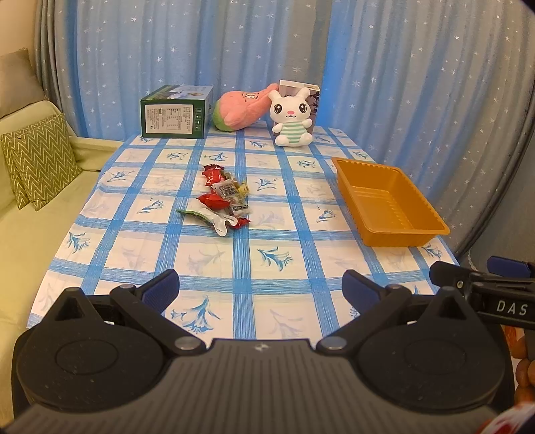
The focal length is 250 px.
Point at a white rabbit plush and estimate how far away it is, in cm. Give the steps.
Pixel: (290, 112)
Edge pixels: (272, 119), (309, 116)
Apparent size = √((309 − 272)² + (119 − 116)²) = 37 px
Actual size ≈ 11.4 cm
Depth = focal length × actual size / apparent size = 250 × 11.4 / 37 = 77.0 cm
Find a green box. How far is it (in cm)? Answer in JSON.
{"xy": [173, 112], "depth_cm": 68.4}
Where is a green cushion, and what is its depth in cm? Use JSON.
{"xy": [54, 171], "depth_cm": 92.1}
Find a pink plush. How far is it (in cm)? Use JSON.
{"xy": [236, 109], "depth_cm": 75.5}
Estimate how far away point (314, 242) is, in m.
0.449
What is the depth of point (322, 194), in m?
0.579
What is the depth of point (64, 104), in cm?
104.6
